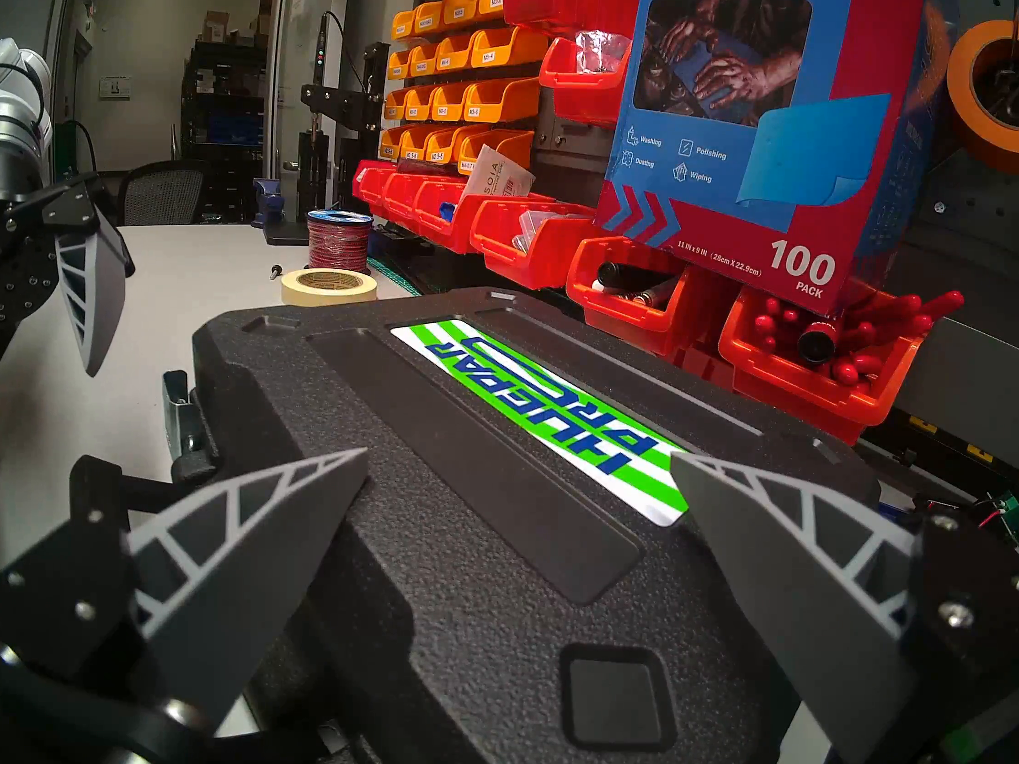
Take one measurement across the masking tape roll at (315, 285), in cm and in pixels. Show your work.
Physical size ~ 11.2 cm
Opposite edges: (281, 288), (377, 285)
Apparent size = sqrt((377 - 281)**2 + (288 - 285)**2) = 96 px
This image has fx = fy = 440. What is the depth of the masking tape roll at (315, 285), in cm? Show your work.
Distance from the camera = focal length * physical size / apparent size = 440 * 11.2 / 96 = 51.3 cm
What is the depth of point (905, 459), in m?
0.39
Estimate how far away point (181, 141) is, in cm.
360.0
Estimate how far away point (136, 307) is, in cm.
43.2
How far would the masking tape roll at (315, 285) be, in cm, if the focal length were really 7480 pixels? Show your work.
Distance from the camera = focal length * physical size / apparent size = 7480 * 11.2 / 96 = 872.7 cm
